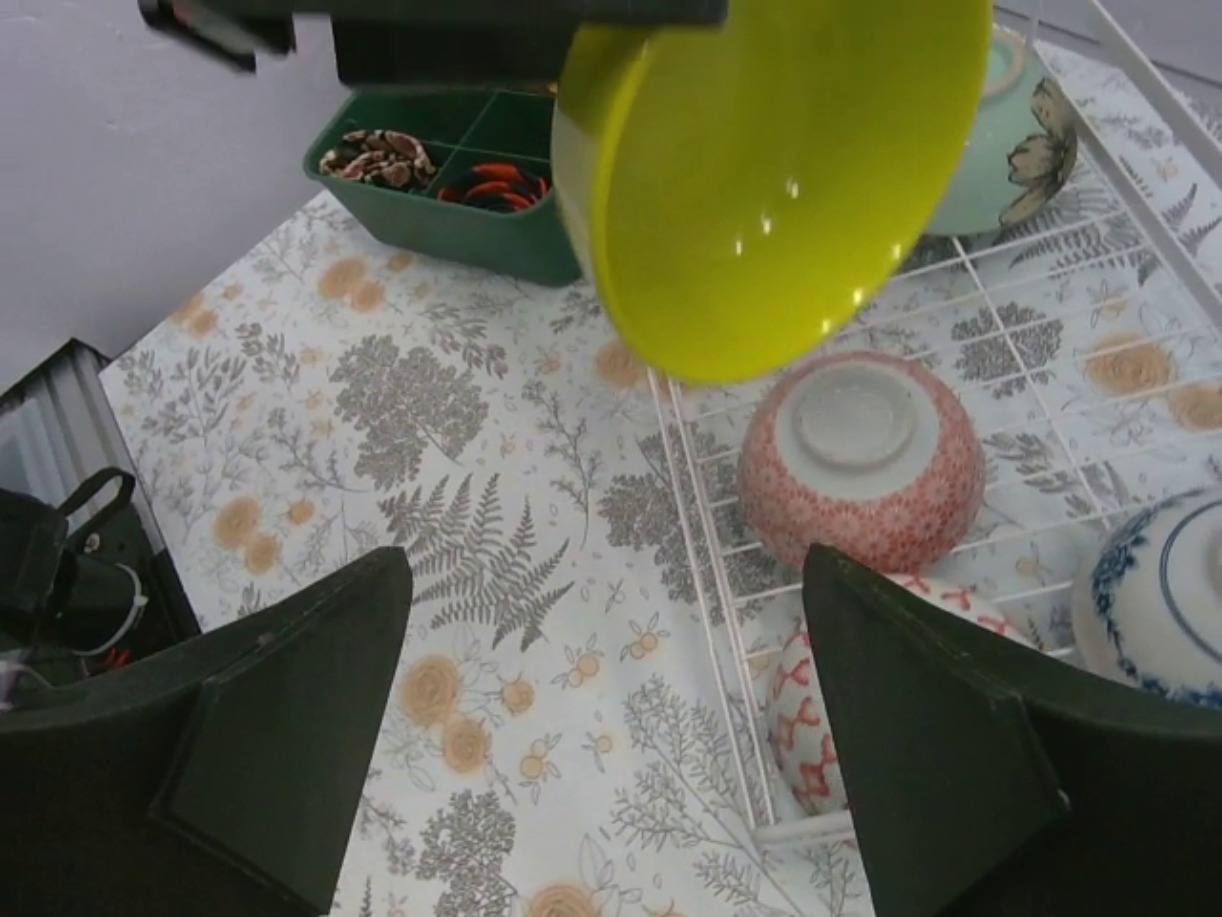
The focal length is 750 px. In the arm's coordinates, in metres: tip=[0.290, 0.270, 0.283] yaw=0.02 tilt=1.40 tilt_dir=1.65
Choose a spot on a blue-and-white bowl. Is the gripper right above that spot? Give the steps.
Blue-and-white bowl: pixel (1148, 593)
Spot straight below the gripper: (763, 758)
Offset right in the picture ≈ 0.154 m
Offset up in the picture ≈ 0.038 m
Picture right, in the arm's axes = (cos(yaw), sin(yaw)) = (cos(0.02), sin(0.02)) = (1.000, 0.020)
Picture up, in the arm's axes = (-sin(yaw), cos(yaw)) = (-0.020, 1.000)
Move = offset right × picture right + offset up × picture up = 0.154 × (1.000, 0.020) + 0.038 × (-0.020, 1.000) = (0.153, 0.041) m
Goal = tip + move = (0.290, 0.270) + (0.153, 0.041) = (0.443, 0.311) m
Distance to move = √(0.153² + 0.041²) = 0.158 m
Lined up (within 0.02 m)? 0.158 ≥ 0.02, so no
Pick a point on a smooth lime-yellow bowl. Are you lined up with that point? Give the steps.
Smooth lime-yellow bowl: pixel (753, 167)
Spot straight below the gripper: (763, 758)
Offset right in the picture ≈ 0.037 m
Offset up in the picture ≈ 0.120 m
Picture right, in the arm's axes = (cos(yaw), sin(yaw)) = (cos(0.02), sin(0.02)) = (1.000, 0.020)
Picture up, in the arm's axes = (-sin(yaw), cos(yaw)) = (-0.020, 1.000)
Move = offset right × picture right + offset up × picture up = 0.037 × (1.000, 0.020) + 0.120 × (-0.020, 1.000) = (0.035, 0.121) m
Goal = tip + move = (0.290, 0.270) + (0.035, 0.121) = (0.325, 0.391) m
Distance to move = √(0.035² + 0.121²) = 0.126 m
Lined up (within 0.02 m)? 0.126 ≥ 0.02, so no
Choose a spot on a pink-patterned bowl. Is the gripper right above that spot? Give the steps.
Pink-patterned bowl: pixel (863, 459)
Spot straight below the gripper: (763, 758)
Offset right in the picture ≈ 0.063 m
Offset up in the picture ≈ 0.102 m
Picture right, in the arm's axes = (cos(yaw), sin(yaw)) = (cos(0.02), sin(0.02)) = (1.000, 0.020)
Picture up, in the arm's axes = (-sin(yaw), cos(yaw)) = (-0.020, 1.000)
Move = offset right × picture right + offset up × picture up = 0.063 × (1.000, 0.020) + 0.102 × (-0.020, 1.000) = (0.061, 0.103) m
Goal = tip + move = (0.290, 0.270) + (0.061, 0.103) = (0.351, 0.373) m
Distance to move = √(0.061² + 0.103²) = 0.120 m
Lined up (within 0.02 m)? 0.120 ≥ 0.02, so no
